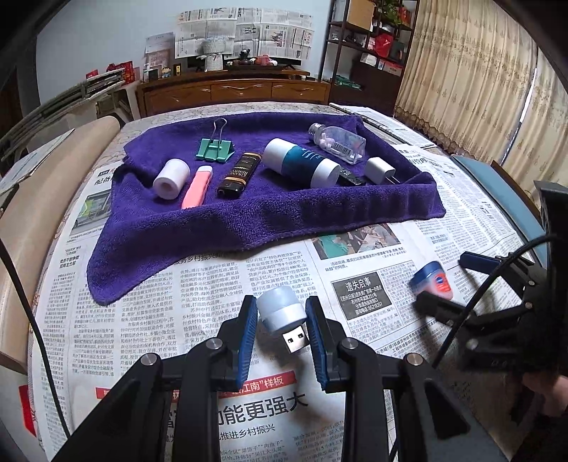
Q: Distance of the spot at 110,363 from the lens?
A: Around 9.6 centimeters.
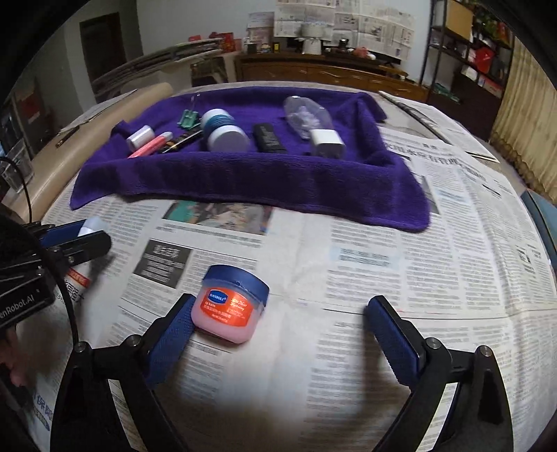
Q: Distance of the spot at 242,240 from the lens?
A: Around 14.3 centimeters.
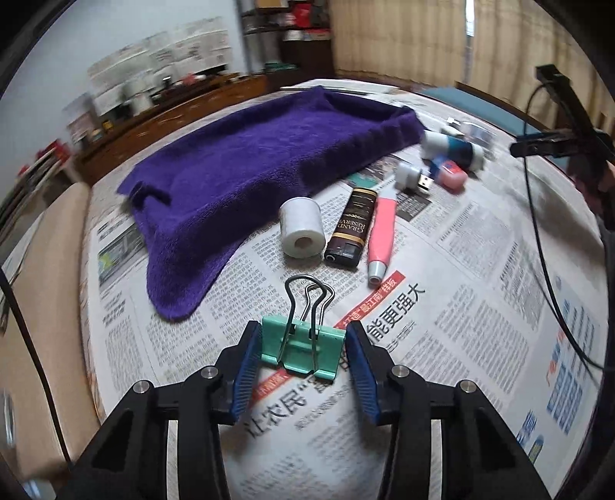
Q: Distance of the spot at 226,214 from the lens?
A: Around 16.4 centimeters.
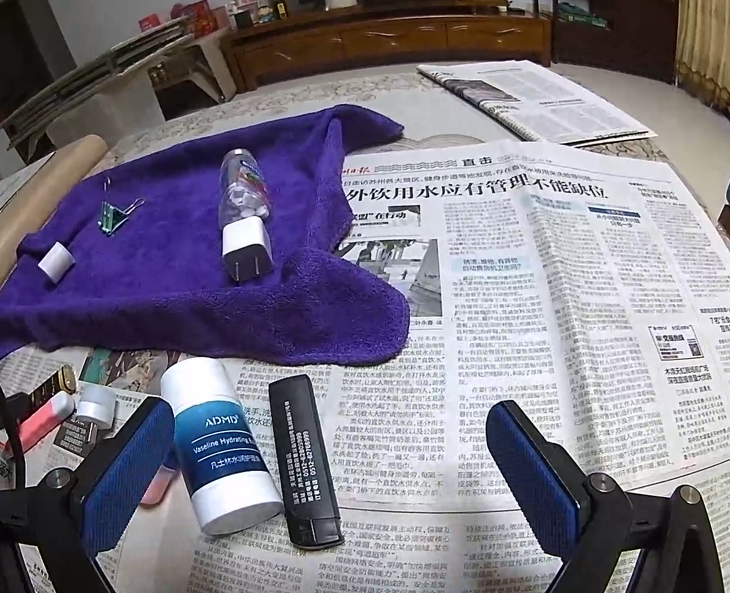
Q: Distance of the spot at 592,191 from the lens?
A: Around 23.8 centimeters.
